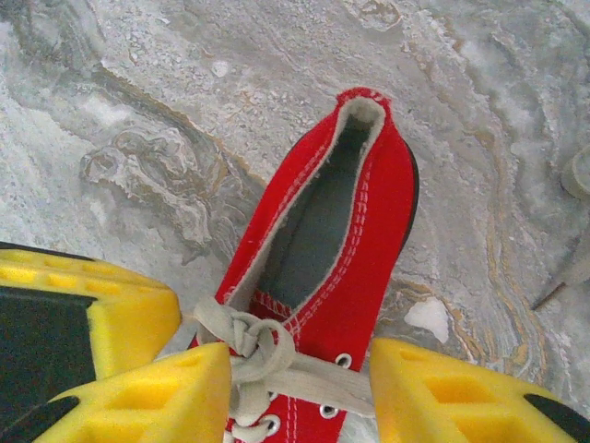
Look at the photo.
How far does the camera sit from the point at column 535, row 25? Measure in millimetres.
about 174 millimetres
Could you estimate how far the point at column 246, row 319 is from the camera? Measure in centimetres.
about 11.9 centimetres
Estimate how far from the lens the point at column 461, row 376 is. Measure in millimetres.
about 71 millimetres
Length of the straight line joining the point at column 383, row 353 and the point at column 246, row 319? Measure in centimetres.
about 5.2 centimetres
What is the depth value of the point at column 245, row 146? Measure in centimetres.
about 20.4 centimetres
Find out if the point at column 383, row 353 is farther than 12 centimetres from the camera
no
